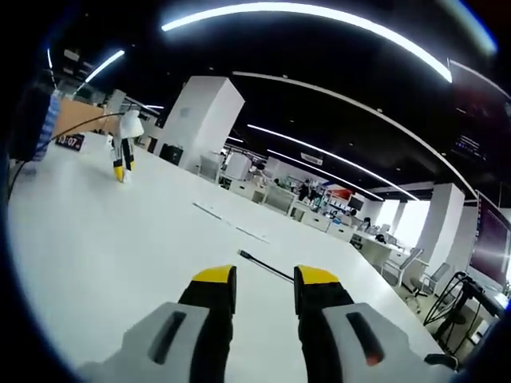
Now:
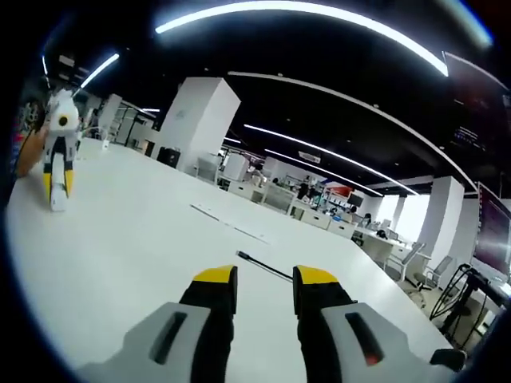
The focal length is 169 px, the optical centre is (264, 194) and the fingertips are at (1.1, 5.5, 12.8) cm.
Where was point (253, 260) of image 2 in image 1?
[254, 259]
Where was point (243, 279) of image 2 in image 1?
[243, 279]
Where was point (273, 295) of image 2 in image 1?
[273, 295]
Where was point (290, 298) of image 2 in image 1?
[290, 299]
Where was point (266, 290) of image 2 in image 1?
[267, 289]
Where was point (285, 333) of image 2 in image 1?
[285, 333]
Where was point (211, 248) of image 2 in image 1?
[213, 247]
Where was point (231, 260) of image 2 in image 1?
[231, 259]
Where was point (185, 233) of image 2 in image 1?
[188, 231]
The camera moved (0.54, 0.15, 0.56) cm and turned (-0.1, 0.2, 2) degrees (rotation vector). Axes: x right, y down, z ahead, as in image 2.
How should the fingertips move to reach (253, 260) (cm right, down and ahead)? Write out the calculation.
Match in image 1: (254, 259)
Lens distortion: small
Without the rotation = (254, 259) rotated by (0.1, -0.2, -2) degrees = (256, 259)
Shift in x = 256 - 253 = 3 px, too small to triangulate
Depth by eye ≈ 32.7 cm
Right of the camera ≈ -2.4 cm
Down from the camera ≈ 13.5 cm
Offset = (right, down, depth) - fingertips = (-2.4, 13.5, 32.7) - (1.1, 5.5, 12.8) = (-3.5, 8.0, 19.9) cm
Is that point where the fingertips would close? no
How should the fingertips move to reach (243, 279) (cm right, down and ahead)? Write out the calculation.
Match in image 1: (243, 279)
Lens distortion: small
Without the rotation = (243, 279) rotated by (0.1, -0.2, -2) degrees = (245, 279)
Shift in x = 245 - 243 = 2 px, too small to triangulate
Depth by eye ≈ 24.9 cm
Right of the camera ≈ -3.4 cm
Down from the camera ≈ 14.0 cm
Offset = (right, down, depth) - fingertips = (-3.4, 14.0, 24.9) - (1.1, 5.5, 12.8) = (-4.5, 8.5, 12.1) cm
Is that point where the fingertips would close? no
